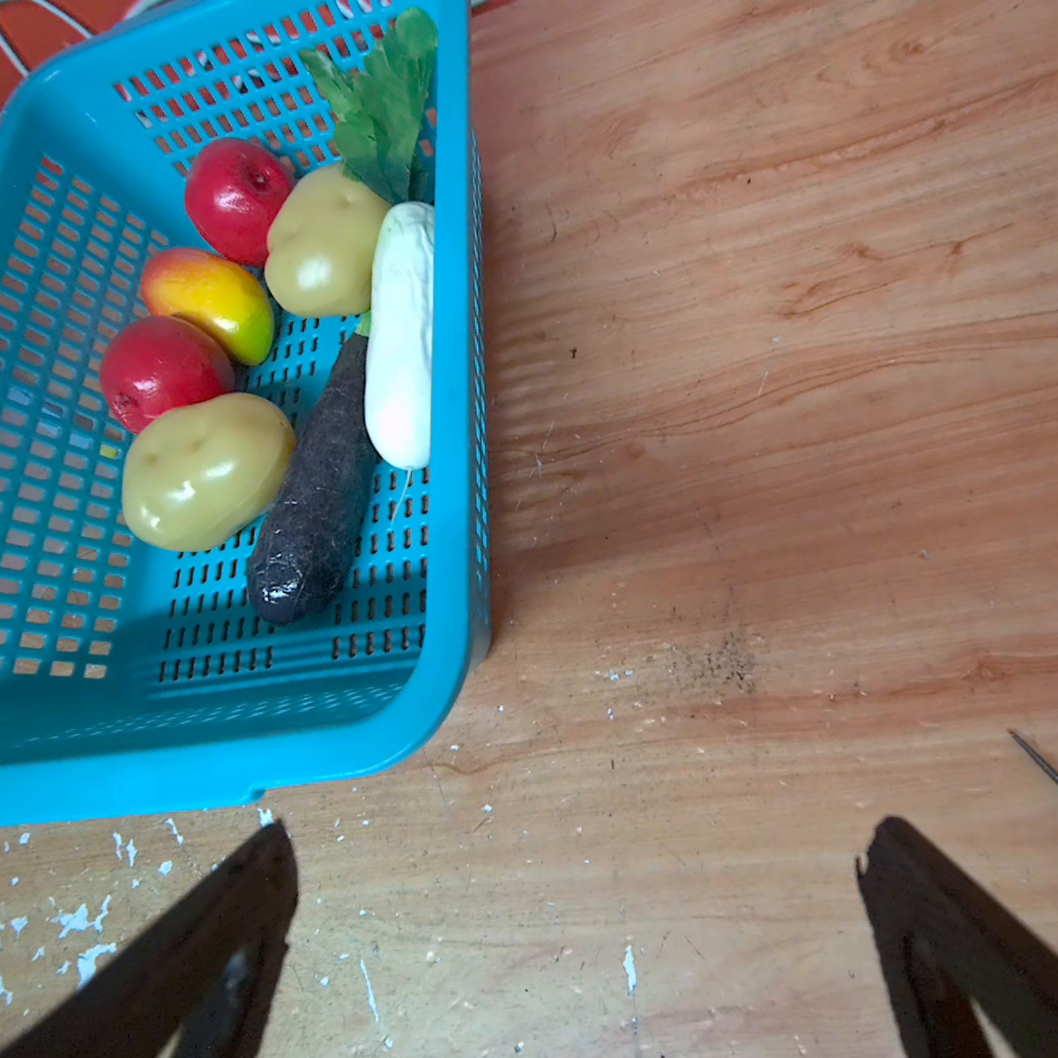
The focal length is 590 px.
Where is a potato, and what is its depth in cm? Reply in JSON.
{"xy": [207, 460], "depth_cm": 26.8}
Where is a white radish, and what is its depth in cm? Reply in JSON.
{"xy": [401, 328], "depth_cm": 27.1}
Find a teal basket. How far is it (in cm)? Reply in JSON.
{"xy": [42, 670], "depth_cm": 27.1}
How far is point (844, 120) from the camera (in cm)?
31.1
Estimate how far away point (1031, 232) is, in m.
0.267
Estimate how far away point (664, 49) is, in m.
0.360
